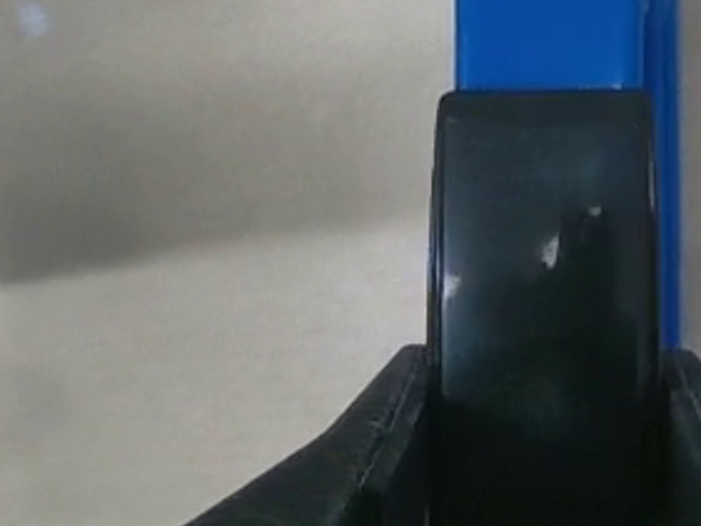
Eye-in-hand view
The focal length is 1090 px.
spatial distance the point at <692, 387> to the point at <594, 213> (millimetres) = 23
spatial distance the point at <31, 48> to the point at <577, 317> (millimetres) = 160
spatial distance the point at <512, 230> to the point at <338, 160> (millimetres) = 98
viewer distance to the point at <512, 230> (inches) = 5
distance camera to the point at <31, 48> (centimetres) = 24
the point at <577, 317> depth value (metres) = 0.12
